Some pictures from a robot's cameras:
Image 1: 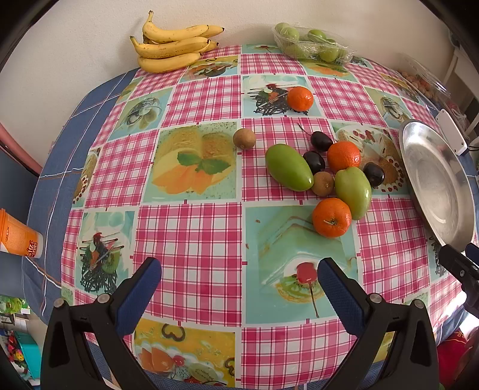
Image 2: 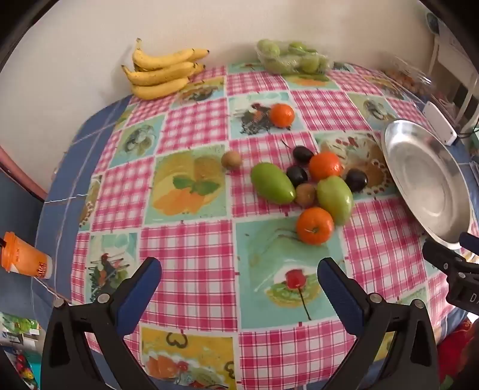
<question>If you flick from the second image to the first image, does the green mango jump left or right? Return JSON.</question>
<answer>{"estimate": "right"}</answer>
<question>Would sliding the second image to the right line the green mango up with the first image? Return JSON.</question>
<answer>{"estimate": "yes"}</answer>
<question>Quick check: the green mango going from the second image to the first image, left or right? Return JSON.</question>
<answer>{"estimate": "right"}</answer>
